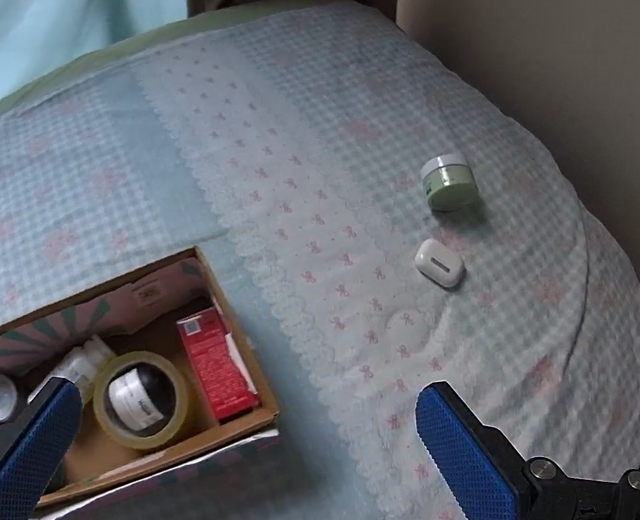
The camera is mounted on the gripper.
Looking through the camera, the spot at pixel 362,332 is about 422 millimeters away.
In camera coordinates, the spot at pixel 176,145 has a depth of 508 millimeters.
The depth at the red carton @ 216,366 is 348 millimeters.
